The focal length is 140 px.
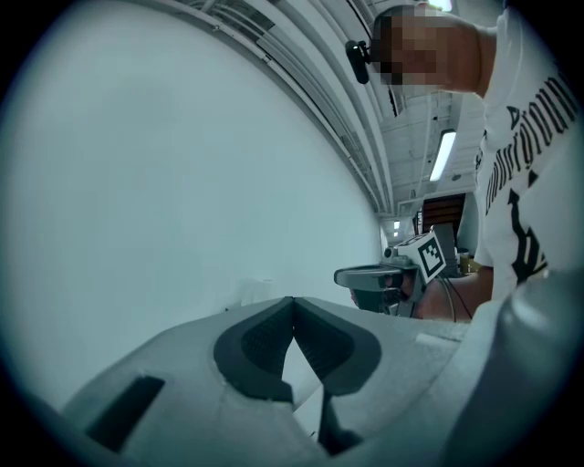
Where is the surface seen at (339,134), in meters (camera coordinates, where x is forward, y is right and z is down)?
(1.335, 0.533, -1.106)

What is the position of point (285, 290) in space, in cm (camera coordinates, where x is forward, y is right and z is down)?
(59.4, -3.6, 26.8)

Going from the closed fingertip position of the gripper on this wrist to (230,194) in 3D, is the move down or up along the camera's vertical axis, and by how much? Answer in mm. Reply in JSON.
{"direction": "up", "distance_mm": 183}

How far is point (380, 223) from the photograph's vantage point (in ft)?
14.133

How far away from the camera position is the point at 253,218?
20.41 inches

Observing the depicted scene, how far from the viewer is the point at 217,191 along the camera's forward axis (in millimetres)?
418

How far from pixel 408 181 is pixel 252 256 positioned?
3418 millimetres

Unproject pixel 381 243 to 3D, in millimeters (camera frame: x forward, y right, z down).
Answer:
(3864, 2772, 365)

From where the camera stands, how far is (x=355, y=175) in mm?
2030

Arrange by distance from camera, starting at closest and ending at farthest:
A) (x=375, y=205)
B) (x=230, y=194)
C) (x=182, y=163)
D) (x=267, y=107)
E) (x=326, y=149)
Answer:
(x=182, y=163), (x=230, y=194), (x=267, y=107), (x=326, y=149), (x=375, y=205)

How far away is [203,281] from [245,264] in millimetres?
150

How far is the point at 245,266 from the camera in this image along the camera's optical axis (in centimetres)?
46.5

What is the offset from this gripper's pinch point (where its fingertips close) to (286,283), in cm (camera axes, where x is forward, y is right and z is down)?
(50.1, -3.6, 18.6)

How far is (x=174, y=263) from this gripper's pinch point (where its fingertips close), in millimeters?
376

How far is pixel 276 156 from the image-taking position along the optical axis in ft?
2.167

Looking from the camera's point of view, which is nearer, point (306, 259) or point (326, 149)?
point (306, 259)

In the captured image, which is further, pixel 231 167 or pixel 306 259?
pixel 306 259

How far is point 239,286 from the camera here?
434 millimetres

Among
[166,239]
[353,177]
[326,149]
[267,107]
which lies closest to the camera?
[166,239]

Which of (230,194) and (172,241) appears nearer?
(172,241)

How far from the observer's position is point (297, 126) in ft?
2.845

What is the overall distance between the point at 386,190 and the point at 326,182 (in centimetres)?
206.9

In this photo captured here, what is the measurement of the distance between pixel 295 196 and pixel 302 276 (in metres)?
0.436

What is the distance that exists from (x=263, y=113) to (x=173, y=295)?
909 millimetres

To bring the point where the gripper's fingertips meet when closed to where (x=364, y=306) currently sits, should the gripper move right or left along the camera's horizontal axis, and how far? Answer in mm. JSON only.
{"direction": "right", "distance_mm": 136}

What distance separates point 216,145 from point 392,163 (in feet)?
8.918

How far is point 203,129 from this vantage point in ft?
1.241
